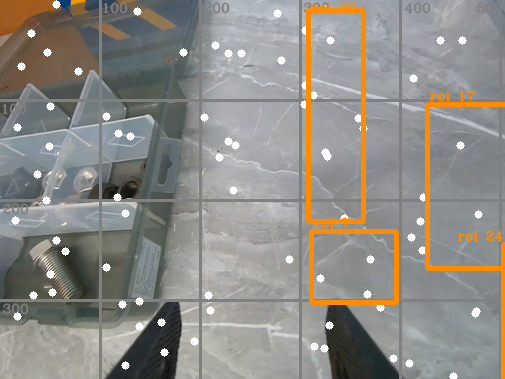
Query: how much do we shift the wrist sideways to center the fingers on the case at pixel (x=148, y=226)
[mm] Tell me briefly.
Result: Around 70 mm to the left.
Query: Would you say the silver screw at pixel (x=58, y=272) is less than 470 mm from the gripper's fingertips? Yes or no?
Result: Yes.
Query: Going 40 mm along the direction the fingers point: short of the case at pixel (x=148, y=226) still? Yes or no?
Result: Yes.
